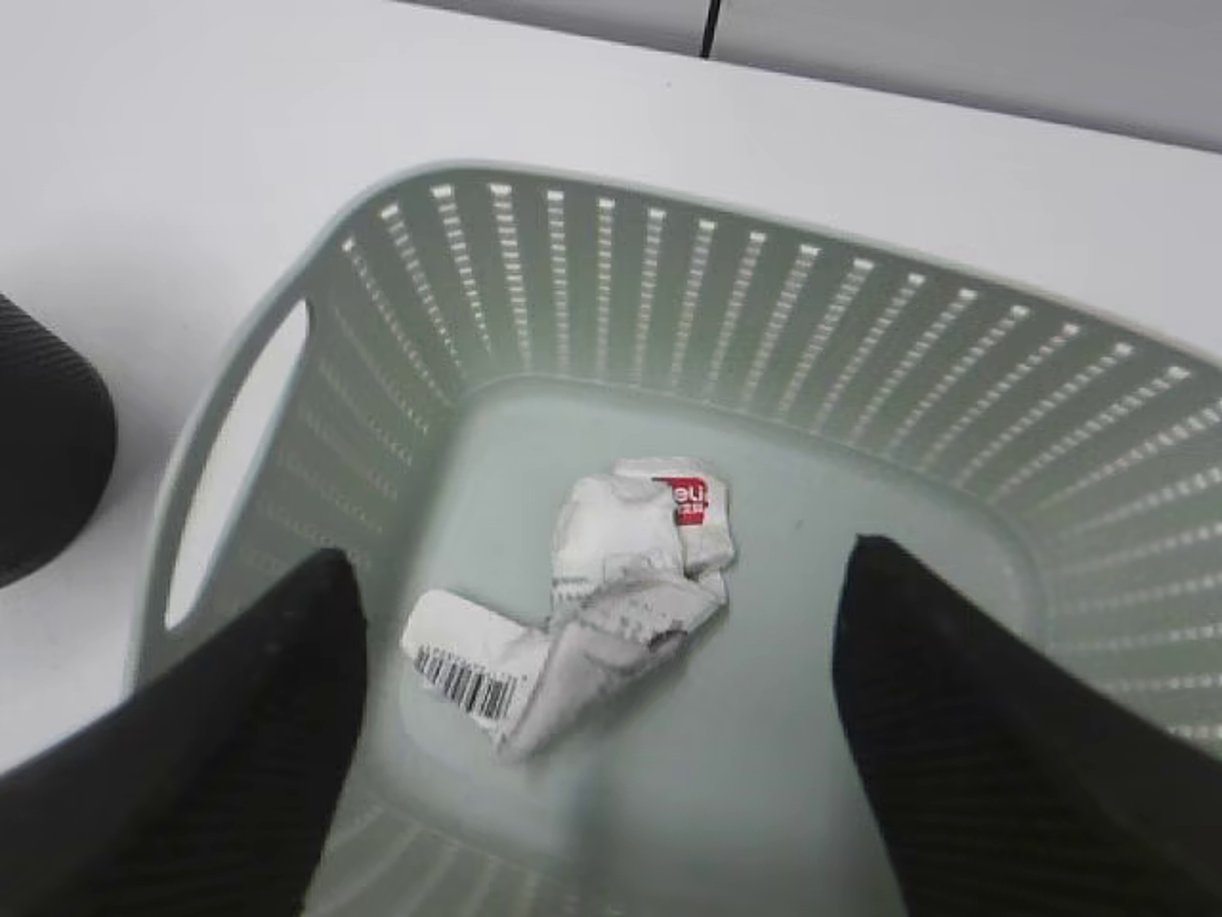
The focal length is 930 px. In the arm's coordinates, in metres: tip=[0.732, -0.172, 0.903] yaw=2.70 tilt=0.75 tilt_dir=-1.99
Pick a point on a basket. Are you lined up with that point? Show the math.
Basket: pixel (520, 329)
Spot straight below the gripper: (607, 671)
Offset right in the image ≈ -0.021 m
Offset up in the image ≈ 0.079 m
Image right, in the arm's axes = (cos(yaw), sin(yaw)) = (cos(2.70), sin(2.70)) = (-0.904, 0.427)
Image up, in the arm's axes = (-sin(yaw), cos(yaw)) = (-0.427, -0.904)
Move = offset right × image right + offset up × image up = -0.021 × (-0.904, 0.427) + 0.079 × (-0.427, -0.904) = (-0.015, -0.080) m
Goal = tip + move = (0.732, -0.172) + (-0.015, -0.080) = (0.717, -0.252) m
Length of the move = √((-0.015)² + (-0.080)²) = 0.081 m
Lined up (within 0.02 m)? 0.081 ≥ 0.02, so no
